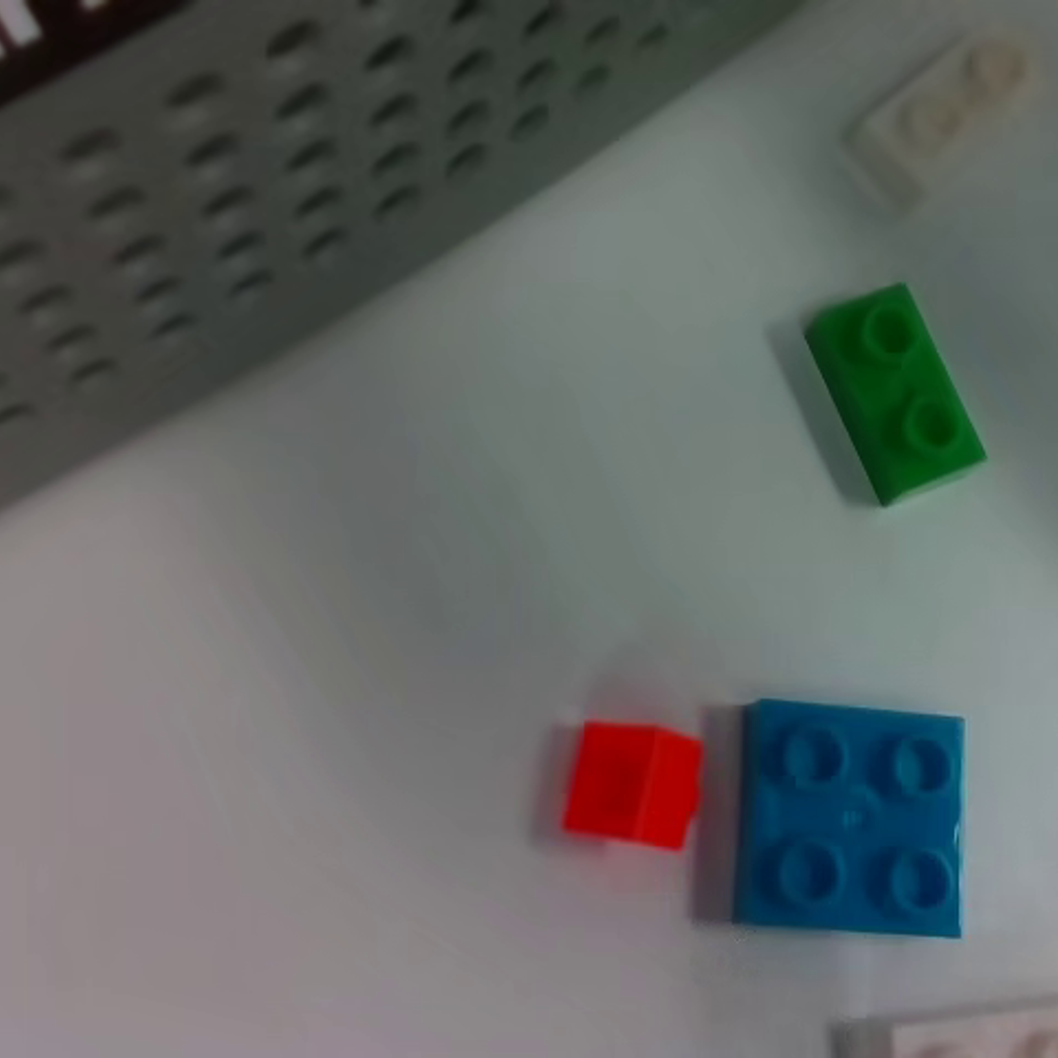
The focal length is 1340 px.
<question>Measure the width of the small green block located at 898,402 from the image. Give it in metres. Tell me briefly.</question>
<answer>The small green block located at 898,402 measures 0.017 m across.</answer>
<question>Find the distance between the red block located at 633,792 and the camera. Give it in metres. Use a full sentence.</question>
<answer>Seen from the camera, the red block located at 633,792 lies at a depth of 0.180 m.</answer>
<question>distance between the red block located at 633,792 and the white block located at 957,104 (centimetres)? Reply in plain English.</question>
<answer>Straight-line distance, the red block located at 633,792 to the white block located at 957,104: 11.9 cm.</answer>
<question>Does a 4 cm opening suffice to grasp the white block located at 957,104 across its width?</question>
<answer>yes</answer>
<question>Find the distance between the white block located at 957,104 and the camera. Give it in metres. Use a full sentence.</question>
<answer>From the viewpoint of this photo, the white block located at 957,104 is 0.213 m away.</answer>
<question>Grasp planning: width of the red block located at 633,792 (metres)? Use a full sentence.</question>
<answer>A gripper closing on the red block located at 633,792 needs an opening of about 0.018 m.</answer>
